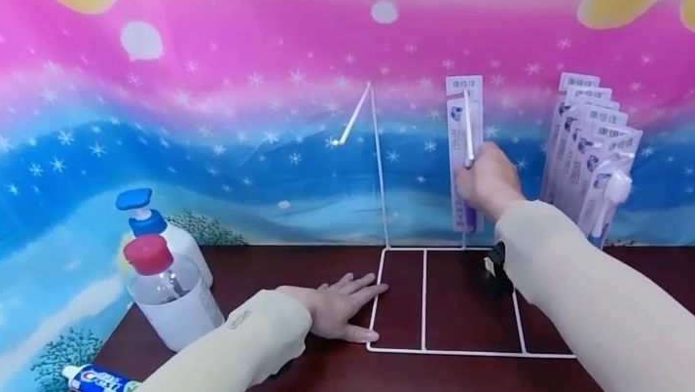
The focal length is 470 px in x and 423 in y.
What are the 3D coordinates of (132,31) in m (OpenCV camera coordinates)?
(-0.211, -0.178, 0.502)

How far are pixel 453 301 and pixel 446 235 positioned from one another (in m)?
0.135

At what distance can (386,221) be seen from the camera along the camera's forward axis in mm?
700

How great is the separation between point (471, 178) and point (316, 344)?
0.997ft

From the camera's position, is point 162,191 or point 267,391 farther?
point 162,191

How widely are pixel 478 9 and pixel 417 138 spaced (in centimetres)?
19.5

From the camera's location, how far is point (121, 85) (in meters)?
0.546

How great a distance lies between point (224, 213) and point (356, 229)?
195 mm

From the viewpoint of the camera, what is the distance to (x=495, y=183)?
459 mm

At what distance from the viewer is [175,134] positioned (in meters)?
0.584

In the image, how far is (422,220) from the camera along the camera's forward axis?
0.700m

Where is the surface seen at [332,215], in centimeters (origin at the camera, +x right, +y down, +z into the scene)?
(-2.2, 3.3, 68.8)

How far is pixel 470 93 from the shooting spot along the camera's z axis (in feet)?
1.727

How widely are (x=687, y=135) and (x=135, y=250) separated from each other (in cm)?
66.9

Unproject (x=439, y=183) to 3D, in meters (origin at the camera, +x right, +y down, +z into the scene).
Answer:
(0.131, -0.020, 0.658)

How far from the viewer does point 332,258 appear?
0.884 meters

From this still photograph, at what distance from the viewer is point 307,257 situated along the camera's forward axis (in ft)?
2.985

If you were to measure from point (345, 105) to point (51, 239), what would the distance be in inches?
15.29

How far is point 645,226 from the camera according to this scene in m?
0.637
